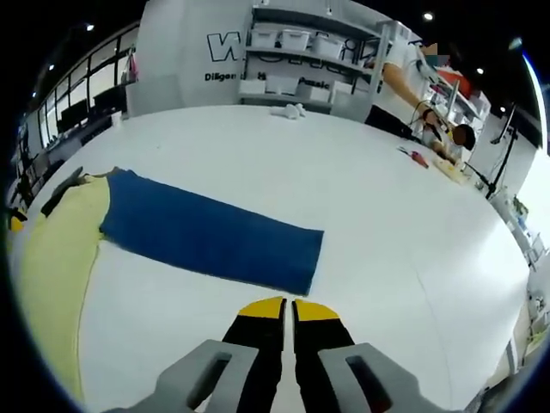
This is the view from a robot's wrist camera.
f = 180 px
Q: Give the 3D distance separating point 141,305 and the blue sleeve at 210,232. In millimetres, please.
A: It comes to 118 millimetres.
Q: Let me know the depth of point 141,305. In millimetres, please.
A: 120 millimetres.
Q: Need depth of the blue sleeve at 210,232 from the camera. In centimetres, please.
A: It's 19.8 centimetres away.
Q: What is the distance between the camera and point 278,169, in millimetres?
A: I'd say 330 millimetres.
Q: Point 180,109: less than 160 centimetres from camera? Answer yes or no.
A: yes
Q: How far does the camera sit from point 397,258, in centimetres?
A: Estimated at 20.8 centimetres.
